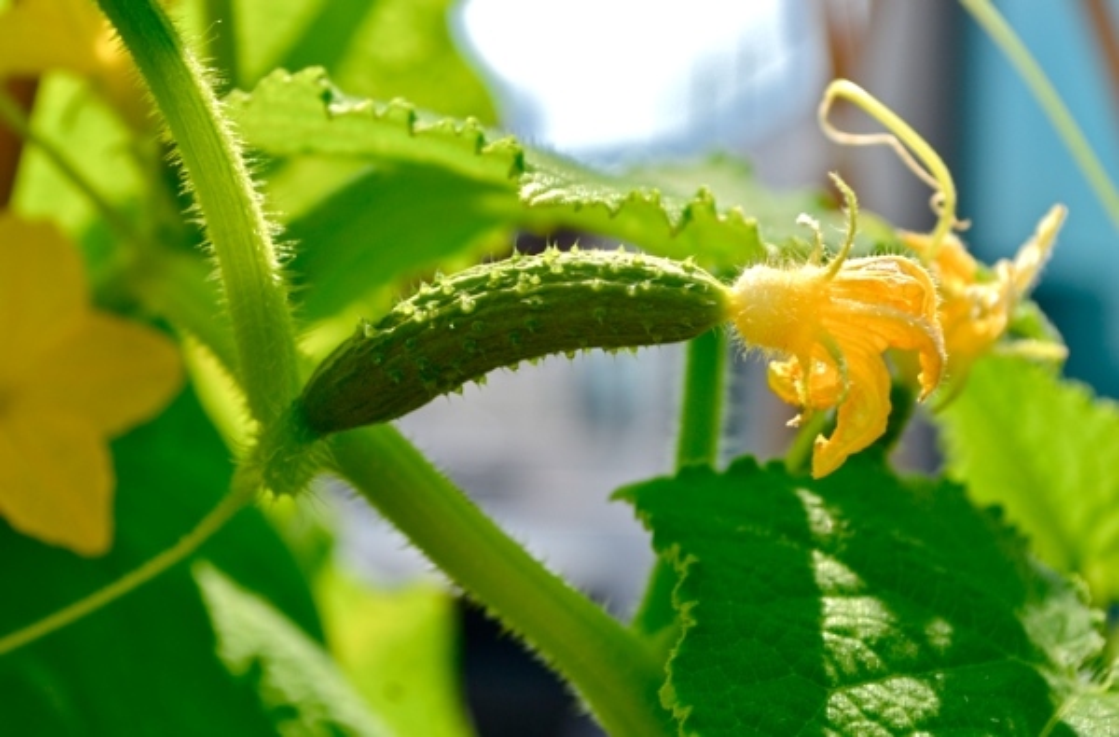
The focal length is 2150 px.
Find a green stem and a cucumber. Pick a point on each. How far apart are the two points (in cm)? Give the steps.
Green stem: pixel (689, 454), depth: about 29.2 cm
Cucumber: pixel (506, 327), depth: about 22.4 cm
Gap in the image plane: about 2.8 cm
Depth gap = 29.2 - 22.4 = 6.8 cm
Straight-line distance = sqrt(gap in the image plane^2 + depth gap^2) = sqrt(2.8^2 + 6.8^2) = 7.4 cm
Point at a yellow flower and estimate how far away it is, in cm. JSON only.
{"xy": [840, 338], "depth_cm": 23.8}
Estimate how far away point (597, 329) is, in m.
0.223
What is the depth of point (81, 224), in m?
0.400
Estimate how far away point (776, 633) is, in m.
0.237
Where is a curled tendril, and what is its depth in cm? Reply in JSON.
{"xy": [899, 146], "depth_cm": 27.3}
